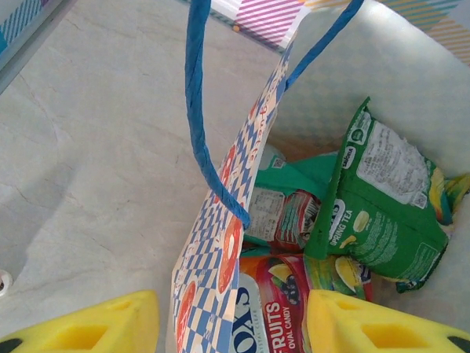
- Is the gripper to the left or right of the red-orange fruit candy packet seen at (x=278, y=322) in the image?
(a) right (b) left
- (b) left
- choose one, left or right: which side of the green packet seen at (x=384, y=212) is the red-orange fruit candy packet seen at (x=278, y=322) on in the picture?
(a) left (b) right
- (a) left
- Which vertical direction, in this photo, should the gripper move to put distance between itself and the red-orange fruit candy packet seen at (x=278, y=322)?
(a) down (b) up
- (b) up
